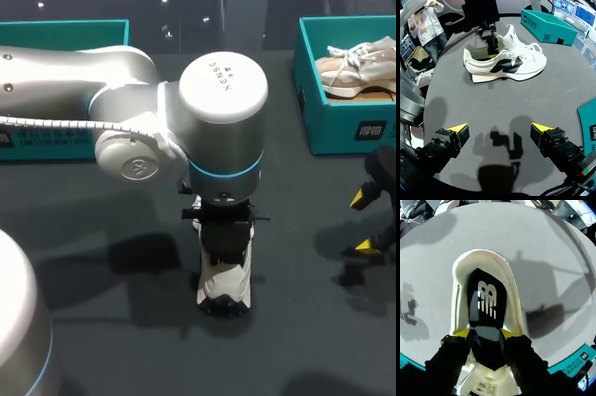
Q1. Estimate the camera's range to the spot at pixel 535,279. (Unit: millimeters) No need to be exact. Format: JSON
A1. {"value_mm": 178}

Q2. Which has the larger depth value, the spot at pixel 550,343 or the spot at pixel 441,270? Format: JSON
A2. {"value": "spot at pixel 550,343"}

Q3. Tell me how far into the scene the spot at pixel 541,274 sits, measured from the camera. (Unit: millimeters) No need to be exact. Format: JSON
A3. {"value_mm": 178}

Q4. Distance of the spot at pixel 541,266 from the lens (millimeters)? No need to be exact. Format: JSON
A4. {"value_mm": 176}

Q5. How far does the camera sit from the spot at pixel 439,307 (millimeters)? No need to be exact. Format: JSON
A5. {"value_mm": 168}

